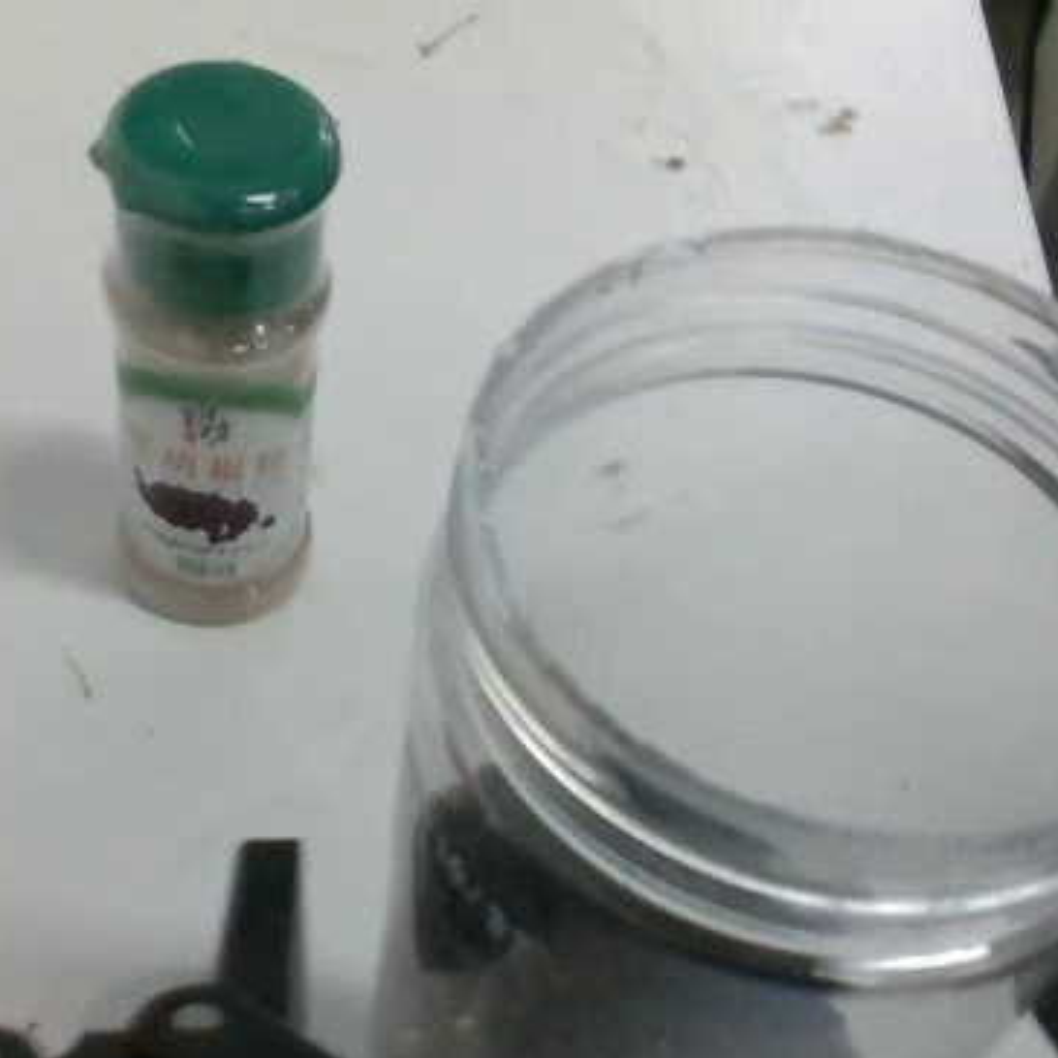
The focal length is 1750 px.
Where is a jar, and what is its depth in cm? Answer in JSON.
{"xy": [672, 821], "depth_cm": 12.5}
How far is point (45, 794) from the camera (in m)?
0.321
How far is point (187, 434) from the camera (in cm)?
30.1
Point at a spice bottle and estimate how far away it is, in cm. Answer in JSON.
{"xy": [216, 152], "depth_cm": 26.7}
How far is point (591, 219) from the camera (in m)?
0.417
